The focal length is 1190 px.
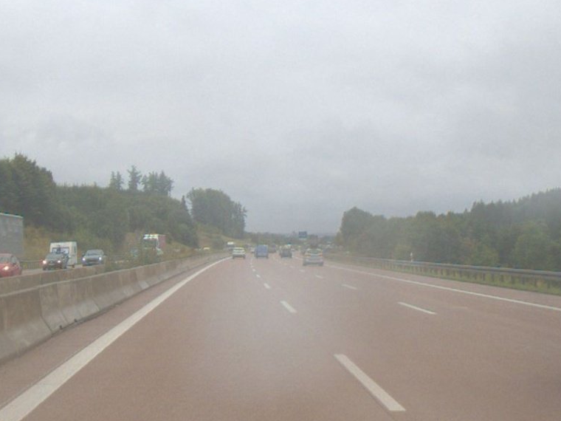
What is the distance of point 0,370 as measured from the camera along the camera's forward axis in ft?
47.1

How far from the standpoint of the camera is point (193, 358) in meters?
16.4

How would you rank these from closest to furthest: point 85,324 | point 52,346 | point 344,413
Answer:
1. point 344,413
2. point 52,346
3. point 85,324

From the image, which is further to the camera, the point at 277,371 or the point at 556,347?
the point at 556,347

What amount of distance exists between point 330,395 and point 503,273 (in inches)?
1713

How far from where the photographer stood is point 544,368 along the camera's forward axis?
15.4 metres

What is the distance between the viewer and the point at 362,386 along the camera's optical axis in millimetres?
13227

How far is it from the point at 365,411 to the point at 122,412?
229 centimetres

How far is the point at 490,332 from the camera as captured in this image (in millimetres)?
21978

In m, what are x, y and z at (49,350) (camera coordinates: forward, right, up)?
(17.37, -3.39, -1.95)

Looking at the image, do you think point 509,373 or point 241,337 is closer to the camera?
point 509,373

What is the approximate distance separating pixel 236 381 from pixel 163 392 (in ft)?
4.39

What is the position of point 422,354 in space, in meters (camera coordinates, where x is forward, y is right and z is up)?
(17.36, 2.06, -1.99)

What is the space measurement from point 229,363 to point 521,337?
718 centimetres

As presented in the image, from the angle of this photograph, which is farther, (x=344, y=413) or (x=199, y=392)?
(x=199, y=392)

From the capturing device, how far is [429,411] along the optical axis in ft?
36.9

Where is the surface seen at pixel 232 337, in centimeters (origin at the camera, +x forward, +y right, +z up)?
(2008, -81, -205)

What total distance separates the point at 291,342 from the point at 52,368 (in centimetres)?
528

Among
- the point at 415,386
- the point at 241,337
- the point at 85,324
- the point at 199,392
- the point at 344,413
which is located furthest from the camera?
the point at 85,324

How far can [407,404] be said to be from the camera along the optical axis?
11.7 metres

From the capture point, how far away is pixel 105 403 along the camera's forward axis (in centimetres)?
1153

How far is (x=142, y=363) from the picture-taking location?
50.9ft

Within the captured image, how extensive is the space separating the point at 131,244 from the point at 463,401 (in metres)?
46.7
